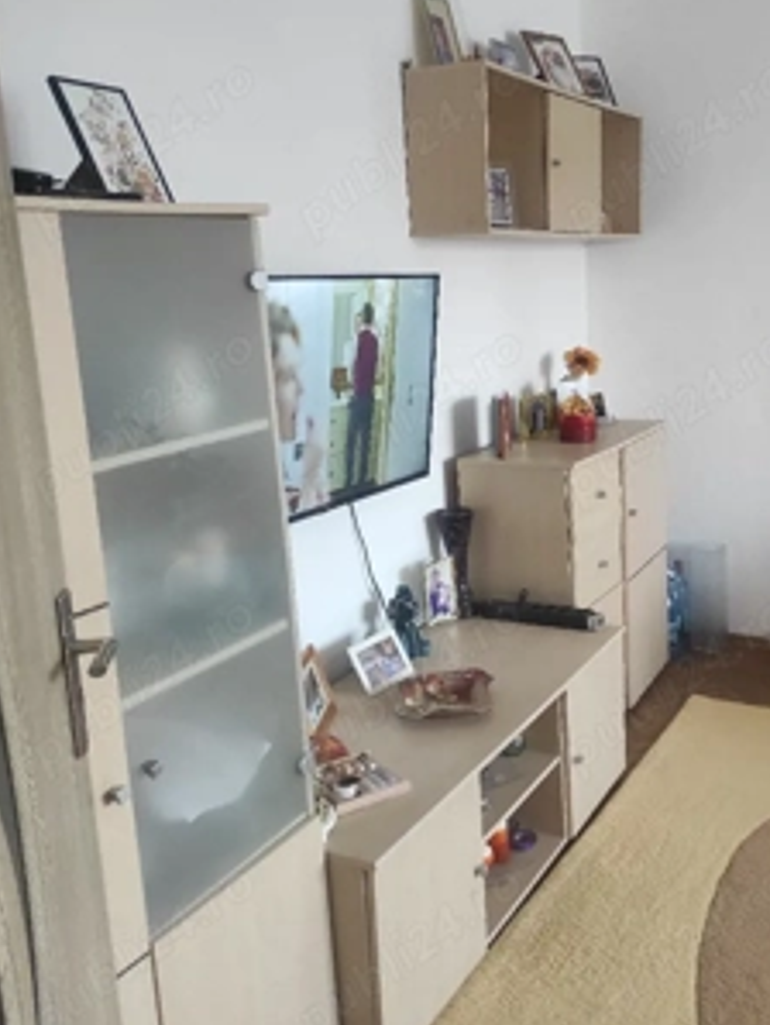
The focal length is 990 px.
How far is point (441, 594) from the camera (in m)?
2.934
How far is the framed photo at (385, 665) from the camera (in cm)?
252.7
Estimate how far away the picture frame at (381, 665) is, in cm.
252.7
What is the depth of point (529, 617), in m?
2.877
